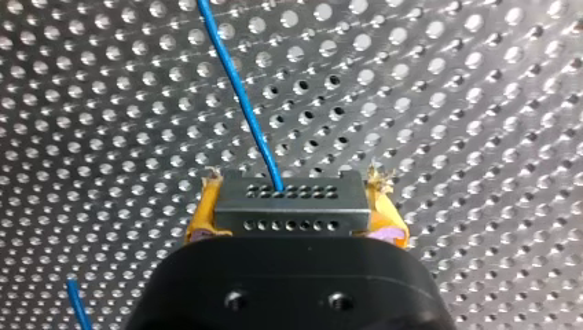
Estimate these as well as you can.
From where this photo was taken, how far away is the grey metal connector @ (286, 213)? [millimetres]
115 mm
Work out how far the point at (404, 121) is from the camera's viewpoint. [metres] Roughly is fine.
0.25 m
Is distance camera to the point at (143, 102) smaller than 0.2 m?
no
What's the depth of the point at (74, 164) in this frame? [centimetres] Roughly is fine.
32 cm
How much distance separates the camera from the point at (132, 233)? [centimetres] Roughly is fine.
34 cm
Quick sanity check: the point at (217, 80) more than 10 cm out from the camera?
yes
